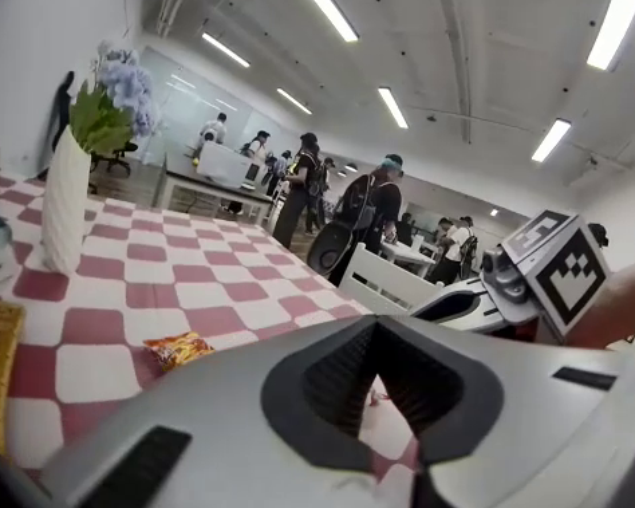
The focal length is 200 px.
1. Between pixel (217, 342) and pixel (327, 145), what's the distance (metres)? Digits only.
4.8
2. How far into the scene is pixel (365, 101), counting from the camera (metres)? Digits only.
3.2
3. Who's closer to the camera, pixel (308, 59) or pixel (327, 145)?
pixel (308, 59)
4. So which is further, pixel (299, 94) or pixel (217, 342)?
pixel (299, 94)
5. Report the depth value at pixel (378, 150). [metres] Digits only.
3.8
